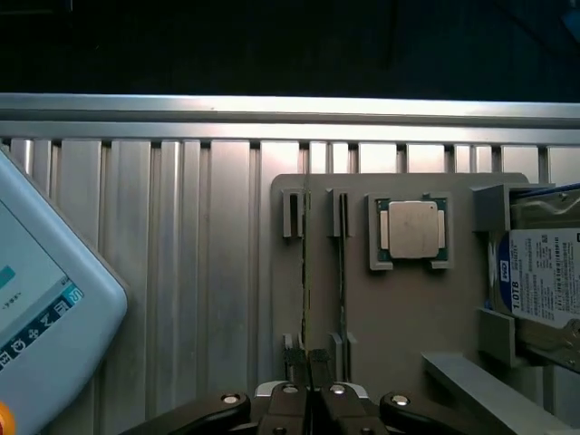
[request] How far does the camera sit from the tray at x=318, y=187?
[reply] approx. 281 mm
[request] Does the spot at pixel x=503, y=316 appear closer to the camera than the spot at pixel x=193, y=106 in this picture? True or false?
[reply] true
[request] Along the viewing direction, how far away is the square silver processor at x=413, y=232?
[reply] approx. 266 mm
[request] More than 400 mm between the camera and the hard drive at x=544, y=282? True or false?
[reply] false
[request] Tell me the distance from the camera to the teach pendant at x=36, y=307.
[reply] approx. 241 mm
[request] Could you estimate how far the spot at pixel x=204, y=156 is from the camera?
[reply] approx. 291 mm
[request] the depth at the spot at pixel x=471, y=14?
[reply] approx. 1203 mm
